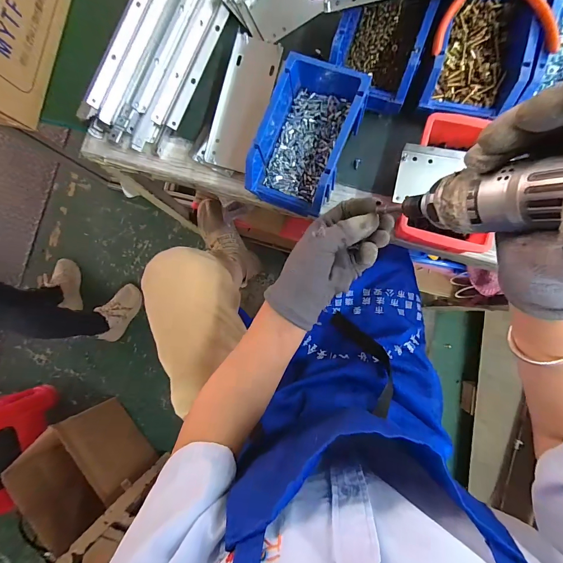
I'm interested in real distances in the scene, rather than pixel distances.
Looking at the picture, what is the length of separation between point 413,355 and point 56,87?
79.5cm

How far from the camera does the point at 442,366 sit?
1066 mm

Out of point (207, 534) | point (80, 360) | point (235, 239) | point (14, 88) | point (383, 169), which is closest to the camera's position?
point (207, 534)

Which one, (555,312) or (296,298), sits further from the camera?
(296,298)

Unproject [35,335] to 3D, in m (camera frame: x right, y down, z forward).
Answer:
(-0.899, 0.197, 1.144)

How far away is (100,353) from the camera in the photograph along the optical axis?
126.4 cm

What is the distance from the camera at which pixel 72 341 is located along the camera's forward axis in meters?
1.25

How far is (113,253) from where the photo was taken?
127.2cm

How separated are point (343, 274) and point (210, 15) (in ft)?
1.37

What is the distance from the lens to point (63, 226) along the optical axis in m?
1.31

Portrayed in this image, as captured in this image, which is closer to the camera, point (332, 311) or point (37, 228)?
point (332, 311)

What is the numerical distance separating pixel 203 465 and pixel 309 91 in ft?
1.45

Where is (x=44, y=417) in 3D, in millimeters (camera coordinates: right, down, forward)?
(-863, 494, 1140)

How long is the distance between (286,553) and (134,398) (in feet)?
4.08

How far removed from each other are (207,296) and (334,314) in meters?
0.24

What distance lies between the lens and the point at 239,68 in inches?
16.76

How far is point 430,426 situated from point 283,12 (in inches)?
24.98

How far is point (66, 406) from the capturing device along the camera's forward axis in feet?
3.93

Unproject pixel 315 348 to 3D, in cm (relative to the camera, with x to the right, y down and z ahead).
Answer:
(6.1, 12.0, 55.9)

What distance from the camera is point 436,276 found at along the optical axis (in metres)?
0.74

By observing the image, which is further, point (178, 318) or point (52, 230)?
point (52, 230)

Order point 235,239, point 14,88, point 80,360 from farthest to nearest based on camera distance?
point 80,360, point 235,239, point 14,88

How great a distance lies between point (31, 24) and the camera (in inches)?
19.98
